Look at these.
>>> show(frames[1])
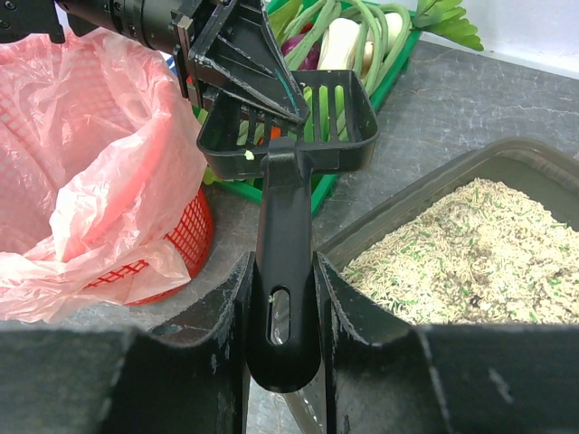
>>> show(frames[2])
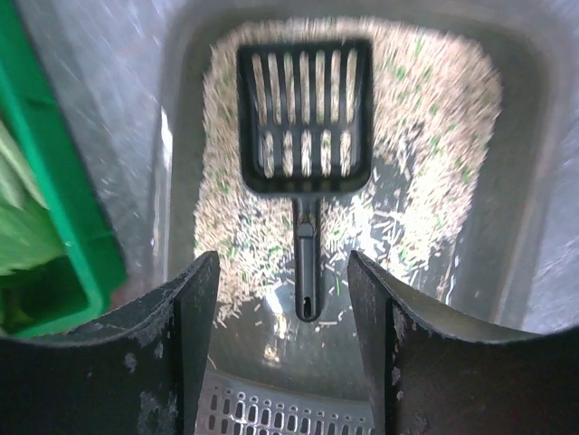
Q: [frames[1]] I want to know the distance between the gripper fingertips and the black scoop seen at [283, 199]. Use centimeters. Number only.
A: 2.8
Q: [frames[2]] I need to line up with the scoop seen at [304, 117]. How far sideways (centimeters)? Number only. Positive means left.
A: -1.8
